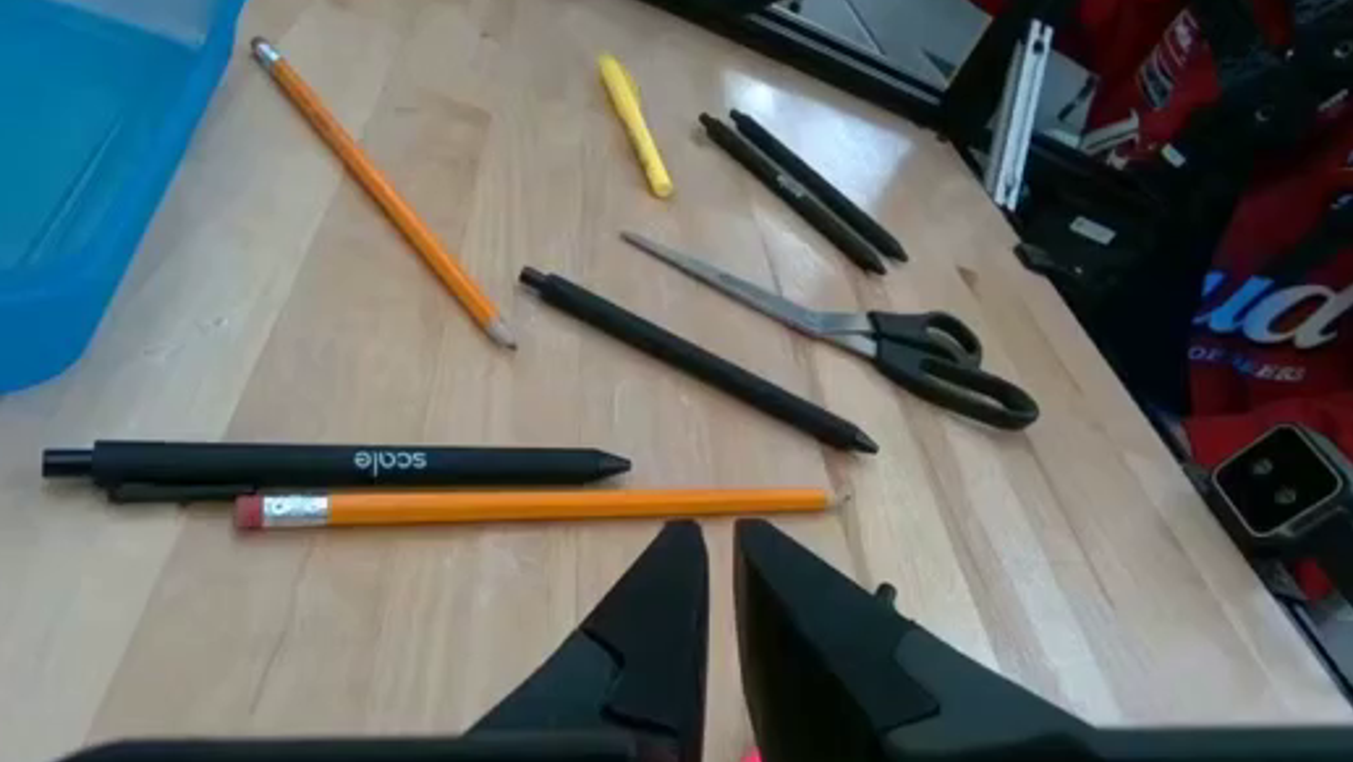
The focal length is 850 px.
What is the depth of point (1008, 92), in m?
0.62
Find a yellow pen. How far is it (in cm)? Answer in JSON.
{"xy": [621, 90], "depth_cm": 43.9}
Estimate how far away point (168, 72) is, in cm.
29.2
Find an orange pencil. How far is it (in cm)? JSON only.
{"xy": [273, 64], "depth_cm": 32.7}
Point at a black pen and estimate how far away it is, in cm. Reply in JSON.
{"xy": [145, 470], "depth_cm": 18.3}
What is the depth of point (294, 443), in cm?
21.1
